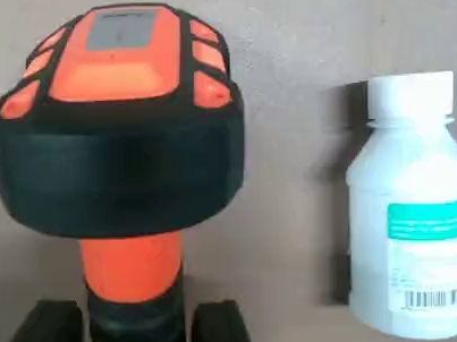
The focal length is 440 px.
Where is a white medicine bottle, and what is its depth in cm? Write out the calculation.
Location: (411, 223)
Opposite edges: (413, 74), (413, 338)
Size in pixels = 338 - 74 = 264 px
True size ≈ 9.9 cm
Depth = focal length × true size / size in pixels = 440 × 9.9 / 264 = 16.5 cm
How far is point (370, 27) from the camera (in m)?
0.182
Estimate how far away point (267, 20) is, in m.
0.182
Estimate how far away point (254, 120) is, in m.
0.191
